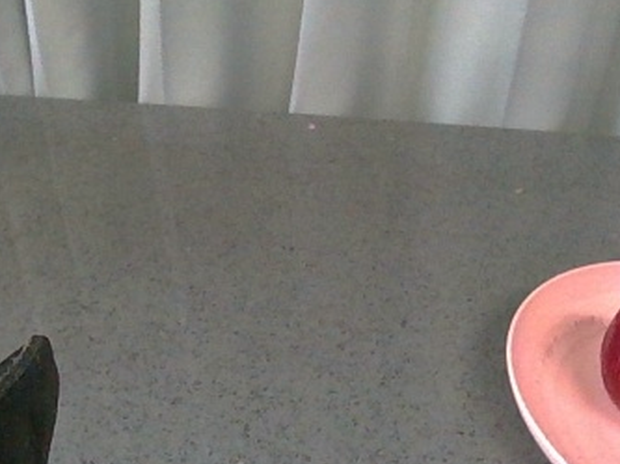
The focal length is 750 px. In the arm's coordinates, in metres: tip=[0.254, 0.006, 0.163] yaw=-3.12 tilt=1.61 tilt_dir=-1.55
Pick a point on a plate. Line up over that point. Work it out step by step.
Plate: at (606, 457)
Going straight down, the gripper lands: below the image
Gap right in the image ≈ 0.166 m
Gap up in the image ≈ 0.195 m
Image right, in the arm's axes = (cos(yaw), sin(yaw)) = (cos(-3.12), sin(-3.12)) = (-1.000, -0.022)
Image up, in the arm's axes = (-sin(yaw), cos(yaw)) = (0.022, -1.000)
Move = gap right * image right + gap up * image up = 0.166 * (-1.000, -0.022) + 0.195 * (0.022, -1.000) = (-0.162, -0.199) m
New position = tip + move = (0.254, 0.006) + (-0.162, -0.199) = (0.092, -0.193) m
Length of the move = sqrt((-0.162)^2 + (-0.199)^2) = 0.257 m
Lined up already (within 0.02 m)? 0.257 >= 0.02, so no
